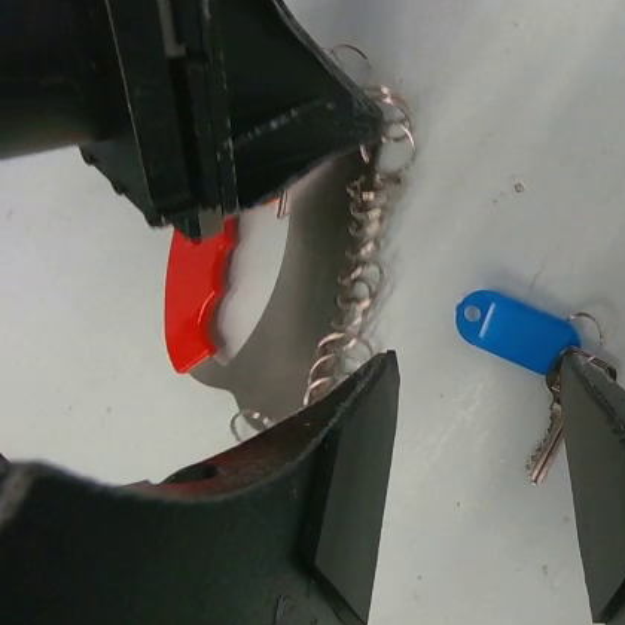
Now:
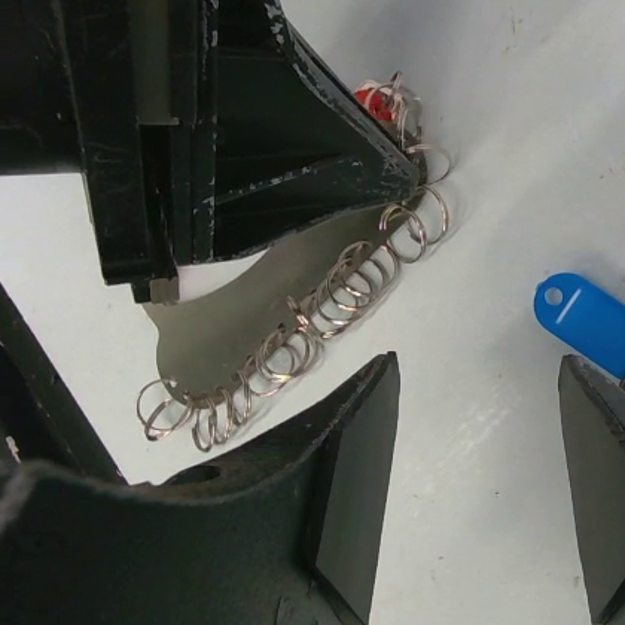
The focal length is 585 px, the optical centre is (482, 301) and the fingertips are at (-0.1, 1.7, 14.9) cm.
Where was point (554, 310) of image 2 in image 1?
[475, 326]
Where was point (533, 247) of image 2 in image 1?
[448, 275]
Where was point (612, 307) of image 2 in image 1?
[526, 313]
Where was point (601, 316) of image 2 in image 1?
[518, 322]
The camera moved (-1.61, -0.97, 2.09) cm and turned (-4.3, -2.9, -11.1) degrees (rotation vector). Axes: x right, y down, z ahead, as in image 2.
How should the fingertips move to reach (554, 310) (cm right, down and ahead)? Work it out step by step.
Match in image 1: (475, 326)
Lens distortion: small
Without the rotation = (475, 326) rotated by (4.3, 2.9, 11.1) degrees = (504, 283)
Parallax in x = 504 − 554 = -50 px
Pixels from centre = 504 − 482 = 22 px
Depth = (focal length × move right − pixels from centre × move ahead) ÷ parallax = (585 × (-1.61) − 22 × 2.09) ÷ (-50) = (-941.85 − 45.98) ÷ (-50) = -987.83 ÷ (-50) = 19.8 cm
Right of the camera = (x − centre x) × depth ÷ focal length = (554 − 482) × 19.8 ÷ 585 = 2.4 cm
Down from the camera = (y − centre y) × depth ÷ focal length = (310 − 301) × 19.8 ÷ 585 = 0.3 cm
From the fingertips = (right, down, depth) − fingertips = (2.4, 0.3, 19.8) − (-0.1, 1.7, 14.9) = (2.5, -1.4, 4.9) cm
Between the fingers? no
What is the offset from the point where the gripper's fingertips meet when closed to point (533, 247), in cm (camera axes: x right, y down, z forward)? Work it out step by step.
Match in image 1: (448, 275)
Lens distortion: small
Without the rotation = (448, 275) rotated by (4.3, 2.9, 11.1) degrees = (487, 228)
Parallax in x = 487 − 533 = -46 px
Pixels from centre = 487 − 482 = 5 px
Depth = (focal length × move right − pixels from centre × move ahead) ÷ parallax = (585 × (-1.61) − 5 × 2.09) ÷ (-46) = (-941.85 − 10.45) ÷ (-46) = -952.3 ÷ (-46) = 20.7 cm
Right of the camera = (x − centre x) × depth ÷ focal length = (533 − 482) × 20.7 ÷ 585 = 1.8 cm
Down from the camera = (y − centre y) × depth ÷ focal length = (247 − 301) × 20.7 ÷ 585 = -1.9 cm
From the fingertips = (right, down, depth) − fingertips = (1.8, -1.9, 20.7) − (-0.1, 1.7, 14.9) = (1.9, -3.6, 5.8) cm
Between the fingers? no
